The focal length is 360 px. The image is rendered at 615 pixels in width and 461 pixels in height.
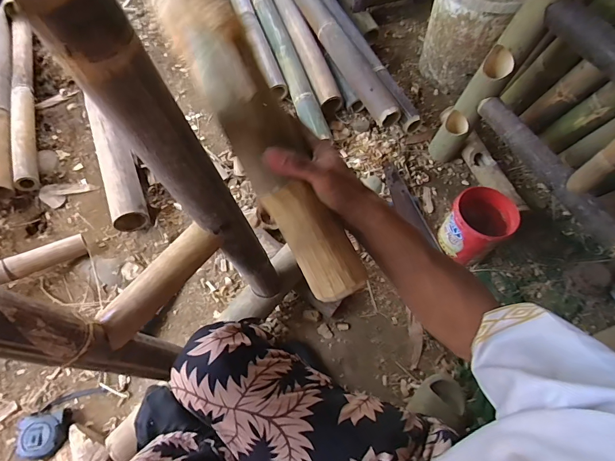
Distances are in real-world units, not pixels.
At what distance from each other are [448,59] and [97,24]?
43.71 inches

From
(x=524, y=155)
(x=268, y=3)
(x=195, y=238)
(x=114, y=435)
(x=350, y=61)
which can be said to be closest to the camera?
(x=195, y=238)

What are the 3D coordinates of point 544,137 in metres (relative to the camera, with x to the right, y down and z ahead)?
(0.689, -0.272, 1.047)

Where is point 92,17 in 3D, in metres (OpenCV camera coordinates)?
(-0.140, -0.138, 0.234)

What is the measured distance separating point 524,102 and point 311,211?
0.905 m

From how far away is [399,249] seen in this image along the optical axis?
39.1 cm

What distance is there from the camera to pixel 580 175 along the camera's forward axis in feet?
2.415

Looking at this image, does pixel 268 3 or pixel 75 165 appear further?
pixel 268 3

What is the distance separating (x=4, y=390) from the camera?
75.4 cm

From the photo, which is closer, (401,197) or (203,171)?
(203,171)

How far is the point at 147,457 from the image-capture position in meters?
0.553

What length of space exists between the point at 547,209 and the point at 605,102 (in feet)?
0.998

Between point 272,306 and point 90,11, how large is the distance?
0.620m

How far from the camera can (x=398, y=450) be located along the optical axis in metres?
0.464

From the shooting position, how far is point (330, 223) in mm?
361

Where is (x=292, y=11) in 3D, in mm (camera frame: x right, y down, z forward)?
(-53, -758, 1247)

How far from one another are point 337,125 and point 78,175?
29.40 inches

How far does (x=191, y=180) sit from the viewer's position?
390 millimetres

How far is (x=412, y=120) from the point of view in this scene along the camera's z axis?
1.018 metres

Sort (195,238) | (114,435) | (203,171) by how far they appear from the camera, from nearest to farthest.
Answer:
(203,171) → (195,238) → (114,435)

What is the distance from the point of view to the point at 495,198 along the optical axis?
85.5 cm

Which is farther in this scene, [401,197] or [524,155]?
[401,197]

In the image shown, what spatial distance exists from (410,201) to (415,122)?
22.9 centimetres
